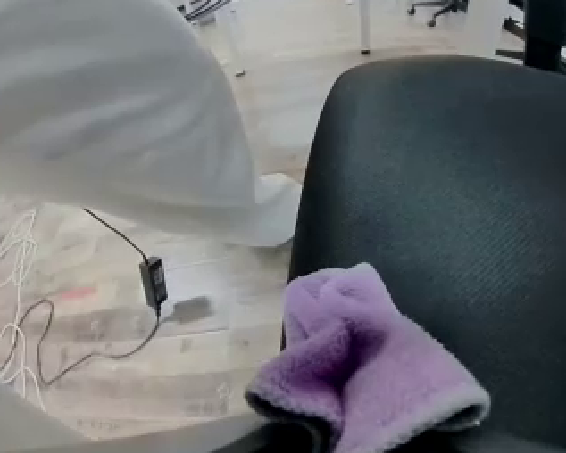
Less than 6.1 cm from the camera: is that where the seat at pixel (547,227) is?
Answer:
no
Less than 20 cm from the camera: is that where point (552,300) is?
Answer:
yes
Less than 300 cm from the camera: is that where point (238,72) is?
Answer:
yes
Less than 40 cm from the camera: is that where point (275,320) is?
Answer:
no
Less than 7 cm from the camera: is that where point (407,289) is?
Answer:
no
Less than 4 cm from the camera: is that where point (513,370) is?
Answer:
no
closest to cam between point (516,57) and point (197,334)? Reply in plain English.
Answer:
Looking at point (516,57) and point (197,334), what sits nearer the lens is point (197,334).
